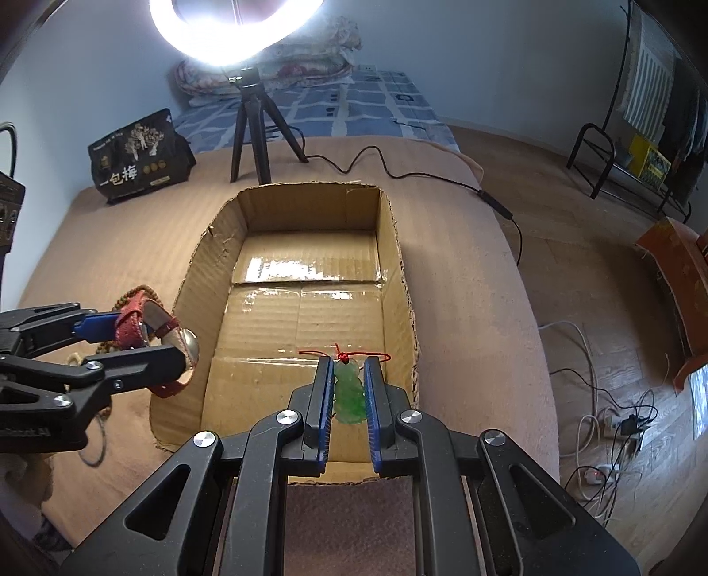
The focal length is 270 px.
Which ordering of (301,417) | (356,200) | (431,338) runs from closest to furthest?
(301,417) < (431,338) < (356,200)

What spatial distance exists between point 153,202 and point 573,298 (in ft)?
3.682

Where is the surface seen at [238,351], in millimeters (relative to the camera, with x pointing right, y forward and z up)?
(-98, 227, -51)

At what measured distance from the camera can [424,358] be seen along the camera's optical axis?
9.07 inches

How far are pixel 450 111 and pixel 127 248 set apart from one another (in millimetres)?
1675

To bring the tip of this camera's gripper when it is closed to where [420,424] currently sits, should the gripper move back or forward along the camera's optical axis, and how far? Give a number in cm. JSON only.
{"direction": "back", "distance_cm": 5.5}

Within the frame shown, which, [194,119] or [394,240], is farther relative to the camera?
[194,119]

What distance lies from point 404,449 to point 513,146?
5.844ft

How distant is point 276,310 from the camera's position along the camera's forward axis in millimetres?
251

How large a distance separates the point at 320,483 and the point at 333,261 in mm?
208

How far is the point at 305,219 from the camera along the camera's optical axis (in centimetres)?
29.9

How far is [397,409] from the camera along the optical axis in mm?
86

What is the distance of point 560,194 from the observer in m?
0.971

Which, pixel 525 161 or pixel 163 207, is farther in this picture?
pixel 525 161

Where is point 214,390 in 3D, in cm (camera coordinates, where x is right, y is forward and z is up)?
(-11.6, 20.6, -8.3)

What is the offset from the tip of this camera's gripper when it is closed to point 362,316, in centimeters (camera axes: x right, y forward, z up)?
(1.2, 11.7, 1.7)

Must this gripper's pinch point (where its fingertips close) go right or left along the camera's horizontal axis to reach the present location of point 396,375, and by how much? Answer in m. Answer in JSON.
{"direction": "right", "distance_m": 0.034}

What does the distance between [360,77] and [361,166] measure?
92.4 centimetres

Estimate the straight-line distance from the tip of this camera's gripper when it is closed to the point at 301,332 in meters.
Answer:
0.117

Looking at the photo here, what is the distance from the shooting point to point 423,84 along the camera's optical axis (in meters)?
1.145

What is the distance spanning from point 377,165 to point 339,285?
25.1cm

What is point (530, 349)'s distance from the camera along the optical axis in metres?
0.234

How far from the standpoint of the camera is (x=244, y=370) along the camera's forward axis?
0.217m

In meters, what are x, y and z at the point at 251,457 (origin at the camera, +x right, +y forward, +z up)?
(-0.026, 0.060, -0.043)

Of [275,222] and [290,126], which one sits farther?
[290,126]

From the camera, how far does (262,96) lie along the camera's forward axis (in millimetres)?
278

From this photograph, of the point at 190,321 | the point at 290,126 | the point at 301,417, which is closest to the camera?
the point at 301,417
